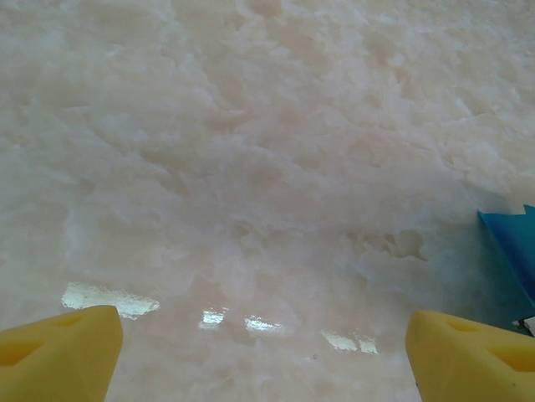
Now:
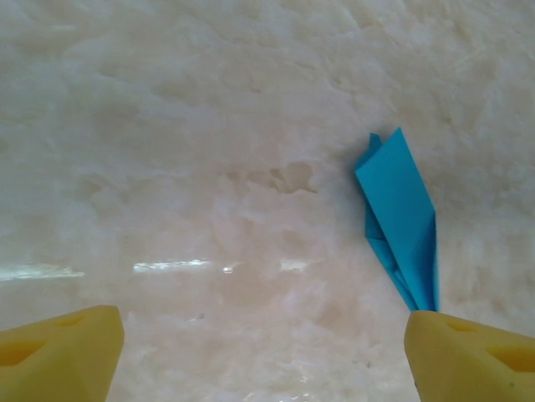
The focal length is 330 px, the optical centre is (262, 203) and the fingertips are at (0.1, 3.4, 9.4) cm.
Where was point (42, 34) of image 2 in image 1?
[222, 116]
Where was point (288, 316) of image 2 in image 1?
[393, 375]
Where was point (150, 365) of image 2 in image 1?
[267, 391]
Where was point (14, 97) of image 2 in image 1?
[199, 159]
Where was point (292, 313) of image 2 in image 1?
[397, 373]
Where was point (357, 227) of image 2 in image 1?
[466, 300]
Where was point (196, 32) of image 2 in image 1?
[330, 116]
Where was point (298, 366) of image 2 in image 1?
out of view
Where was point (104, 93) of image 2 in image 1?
[258, 160]
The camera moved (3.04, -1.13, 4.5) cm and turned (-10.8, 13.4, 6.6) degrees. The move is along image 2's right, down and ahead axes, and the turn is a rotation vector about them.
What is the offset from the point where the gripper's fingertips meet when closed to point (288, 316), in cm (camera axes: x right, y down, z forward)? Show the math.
Same point in image 1: (393, 375)
Lens distortion: small
Without the rotation = (393, 375) rotated by (10.8, -13.4, -6.6) degrees = (317, 285)
Disparity in y = 285 − 316 = -31 px
Pixels from centre = 285 − 203 = 82 px
Depth = (focal length × move down − pixels from centre × move ahead) / disparity = (330 × (-1.13) − 82 × 4.5) / (-31) = (-372.9 − 369) / (-31) = -741.9 / (-31) = 23.9 cm
Right of the camera = (x − centre x) × depth / focal length = (288 − 262) × 23.9 / 330 = 1.9 cm
Down from the camera = (y − centre y) × depth / focal length = (316 − 203) × 23.9 / 330 = 8.2 cm
From the fingertips = (right, down, depth) − fingertips = (1.9, 8.2, 23.9) − (0.1, 3.4, 9.4) = (1.8, 4.8, 14.5) cm
If I closed now, would that point be between the fingertips? no
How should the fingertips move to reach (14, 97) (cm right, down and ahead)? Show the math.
Same point in image 1: (199, 159)
Lens distortion: small
Without the rotation = (199, 159) rotated by (10.8, -13.4, -6.6) degrees = (99, 100)
Disparity in x = 99 − 14 = 85 px
Pixels from centre = 99 − 262 = -163 px
Depth = (focal length × move right − pixels from centre × move ahead) / disparity = (330 × 3.04 − (-163) × 4.5) / 85 = (1003.2 − (-733.5)) / 85 = 1736.7 / 85 = 20.4 cm
Right of the camera ≈ -15.5 cm
Down from the camera ≈ -6.7 cm
From the fingertips = (right, down, depth) − fingertips = (-15.5, -6.7, 20.4) − (0.1, 3.4, 9.4) = (-15.6, -10.1, 11.0) cm
If I closed now, would that point be between the fingertips? no
